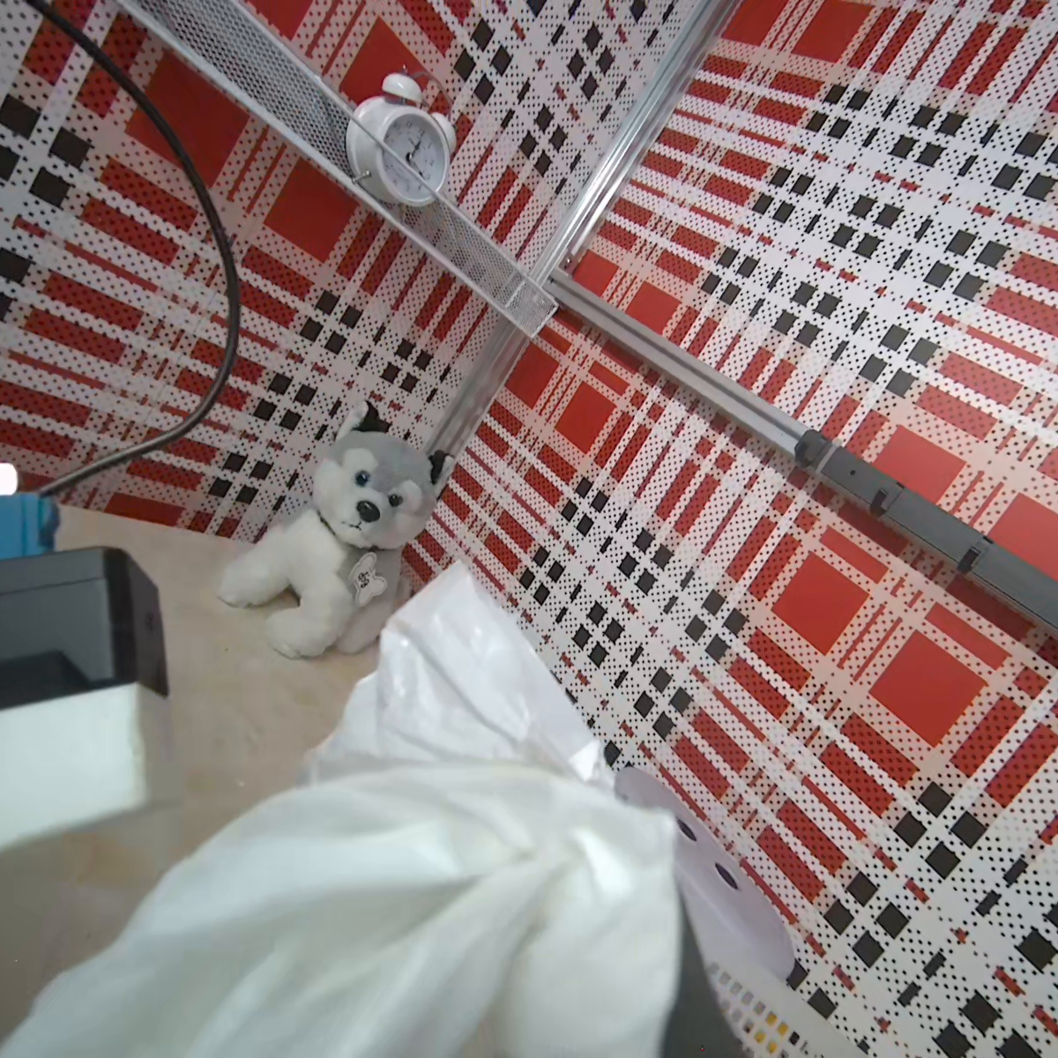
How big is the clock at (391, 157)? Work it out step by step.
Real size ≈ 8.7 cm
Endpoints: (365, 186), (433, 113)
Apparent size = √((433 − 365)² + (186 − 113)²) = 100 px
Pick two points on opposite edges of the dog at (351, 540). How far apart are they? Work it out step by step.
Real size ≈ 22.5 cm
Endpoints: (270, 642), (421, 453)
Apparent size = √((421 − 270)² + (642 − 453)²) = 242 px
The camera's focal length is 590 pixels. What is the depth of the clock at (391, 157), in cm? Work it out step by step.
Depth = focal length × real size ÷ apparent size = 590 × 8.7 ÷ 100 = 51.3 cm
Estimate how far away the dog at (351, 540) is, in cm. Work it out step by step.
Depth = focal length × real size ÷ apparent size = 590 × 22.5 ÷ 242 = 54.9 cm
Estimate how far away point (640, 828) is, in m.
0.087
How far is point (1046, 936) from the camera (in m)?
0.464
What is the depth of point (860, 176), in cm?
64.2
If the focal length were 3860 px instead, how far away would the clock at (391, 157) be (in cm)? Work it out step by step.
Depth = focal length × real size ÷ apparent size = 3860 × 8.7 ÷ 100 = 335.8 cm
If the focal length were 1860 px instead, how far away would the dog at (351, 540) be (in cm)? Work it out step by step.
Depth = focal length × real size ÷ apparent size = 1860 × 22.5 ÷ 242 = 172.9 cm
